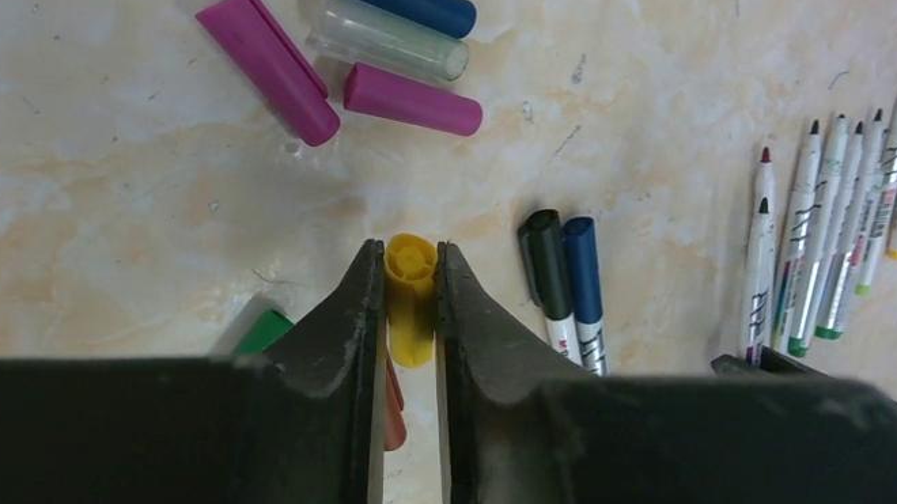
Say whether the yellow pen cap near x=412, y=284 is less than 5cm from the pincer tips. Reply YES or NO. YES.
